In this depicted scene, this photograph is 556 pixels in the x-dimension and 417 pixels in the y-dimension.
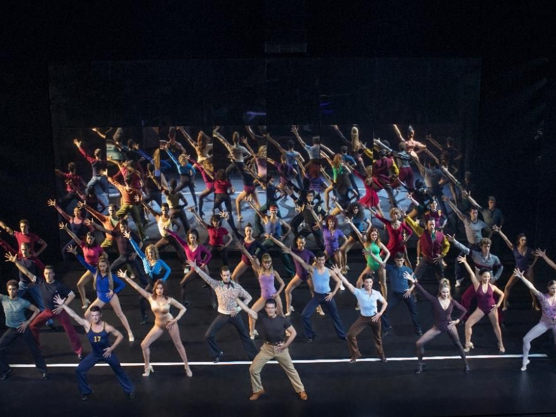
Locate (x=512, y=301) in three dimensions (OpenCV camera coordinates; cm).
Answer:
(418, 166, 1174)

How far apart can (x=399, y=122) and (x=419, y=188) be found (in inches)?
55.5

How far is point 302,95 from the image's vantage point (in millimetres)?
12604

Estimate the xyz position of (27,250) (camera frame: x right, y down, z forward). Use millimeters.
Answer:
(-4101, 687, 10779)

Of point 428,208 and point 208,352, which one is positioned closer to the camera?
point 208,352

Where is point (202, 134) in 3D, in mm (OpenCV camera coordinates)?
(-1471, -1446, 12900)

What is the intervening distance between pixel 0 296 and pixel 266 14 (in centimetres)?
617

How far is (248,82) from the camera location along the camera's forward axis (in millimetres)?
12545

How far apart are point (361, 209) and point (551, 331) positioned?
13.4 feet

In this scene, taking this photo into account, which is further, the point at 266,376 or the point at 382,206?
the point at 382,206

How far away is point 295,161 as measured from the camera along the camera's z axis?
13103 millimetres

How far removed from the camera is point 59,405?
28.3 ft

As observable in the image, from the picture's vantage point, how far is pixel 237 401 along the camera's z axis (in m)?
8.72

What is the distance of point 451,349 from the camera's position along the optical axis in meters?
10.1

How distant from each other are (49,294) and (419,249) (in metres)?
6.66

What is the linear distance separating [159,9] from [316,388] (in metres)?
7.08

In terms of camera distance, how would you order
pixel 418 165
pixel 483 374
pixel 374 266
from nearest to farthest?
pixel 483 374 < pixel 374 266 < pixel 418 165

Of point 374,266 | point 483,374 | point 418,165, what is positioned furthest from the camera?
point 418,165

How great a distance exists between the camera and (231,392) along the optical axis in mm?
8904

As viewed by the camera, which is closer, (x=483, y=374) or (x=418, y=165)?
(x=483, y=374)

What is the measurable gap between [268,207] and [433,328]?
4943 millimetres

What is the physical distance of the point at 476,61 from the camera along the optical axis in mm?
12485

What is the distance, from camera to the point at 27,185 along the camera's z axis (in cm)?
1216
